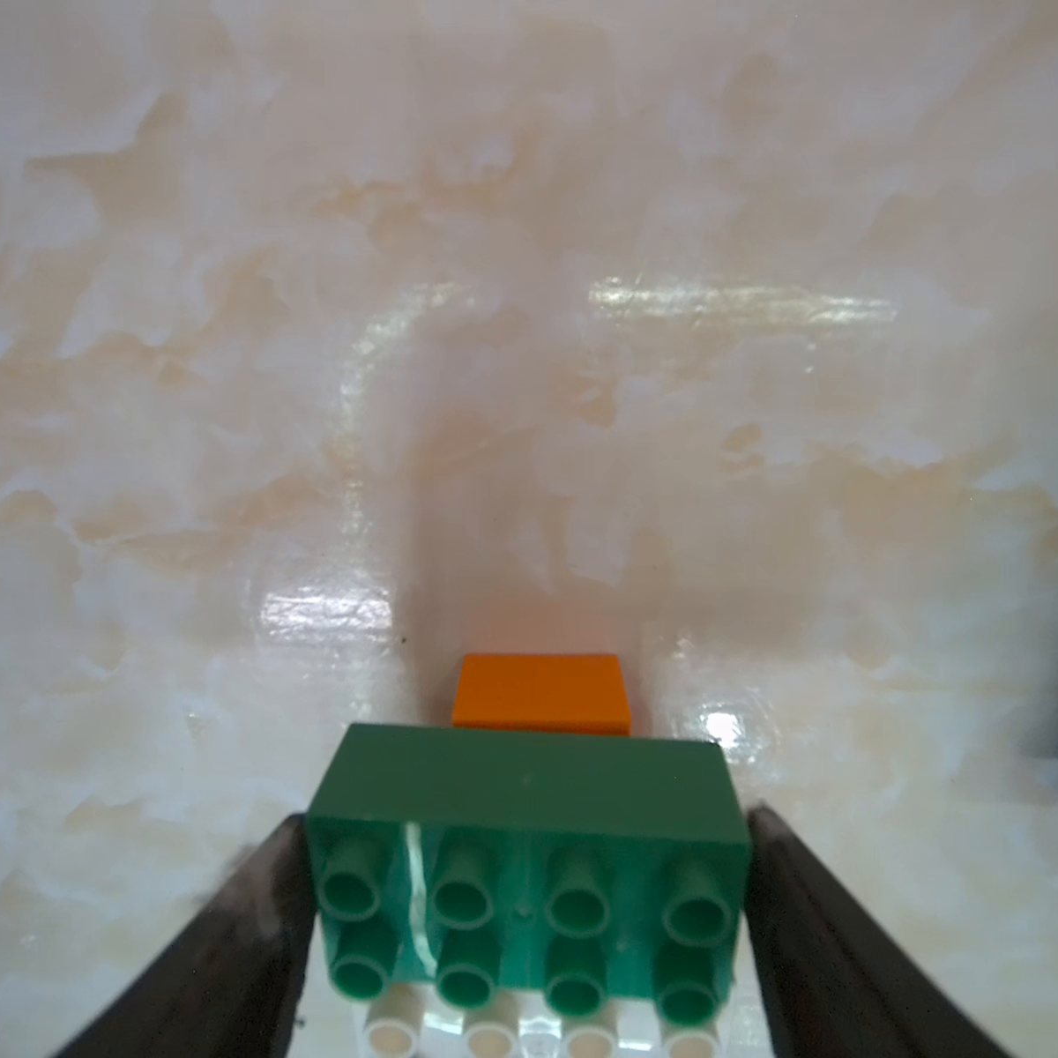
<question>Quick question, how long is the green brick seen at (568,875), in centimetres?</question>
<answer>Somewhere around 6.2 centimetres.</answer>
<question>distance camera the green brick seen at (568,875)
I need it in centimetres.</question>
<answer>About 8.0 centimetres from the camera.</answer>
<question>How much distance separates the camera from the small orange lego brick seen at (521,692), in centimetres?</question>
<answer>I'd say 11.2 centimetres.</answer>
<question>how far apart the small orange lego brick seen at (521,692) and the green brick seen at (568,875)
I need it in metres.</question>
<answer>Straight line: 0.035 metres.</answer>
